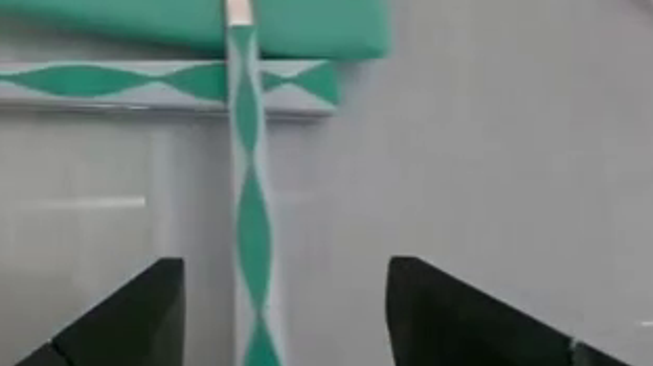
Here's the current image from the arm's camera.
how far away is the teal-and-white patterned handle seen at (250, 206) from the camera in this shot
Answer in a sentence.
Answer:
In this image, the depth of the teal-and-white patterned handle seen at (250, 206) is roughly 16.3 cm.
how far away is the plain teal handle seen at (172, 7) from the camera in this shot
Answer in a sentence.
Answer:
In this image, the depth of the plain teal handle seen at (172, 7) is roughly 16.1 cm.
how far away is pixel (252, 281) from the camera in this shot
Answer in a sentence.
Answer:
In this image, the depth of pixel (252, 281) is roughly 16.0 cm.
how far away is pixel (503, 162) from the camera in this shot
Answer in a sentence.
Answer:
In this image, the depth of pixel (503, 162) is roughly 20.9 cm.
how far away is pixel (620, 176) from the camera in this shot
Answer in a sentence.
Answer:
In this image, the depth of pixel (620, 176) is roughly 22.7 cm.
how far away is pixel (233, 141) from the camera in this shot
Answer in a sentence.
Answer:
In this image, the depth of pixel (233, 141) is roughly 16.4 cm.
